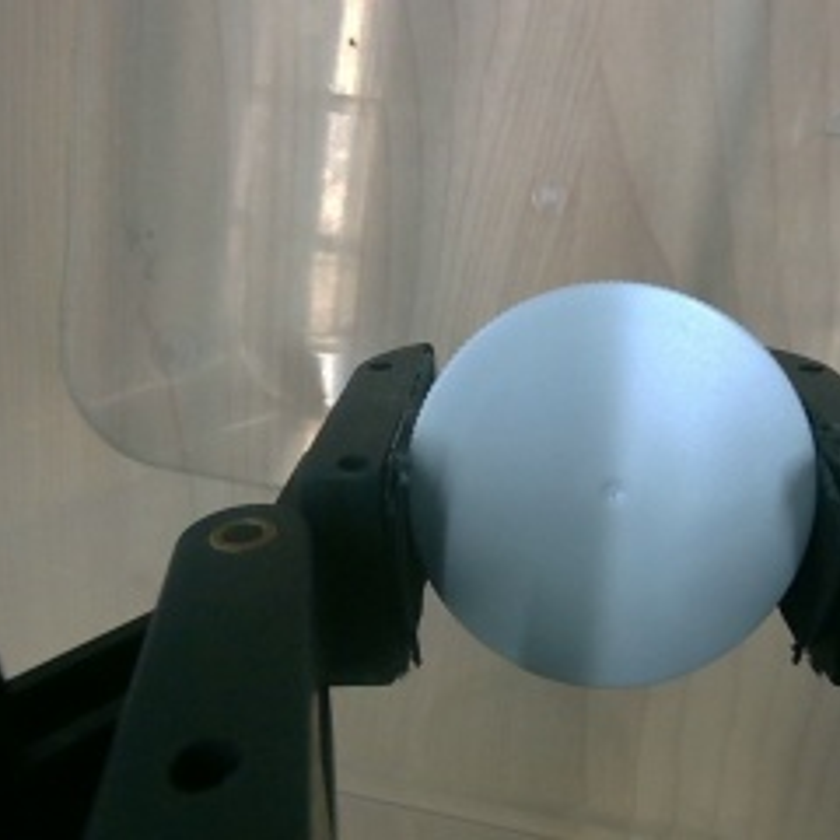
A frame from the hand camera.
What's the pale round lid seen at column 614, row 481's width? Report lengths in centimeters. 4.6 cm
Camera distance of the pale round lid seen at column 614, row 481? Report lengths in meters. 0.084 m
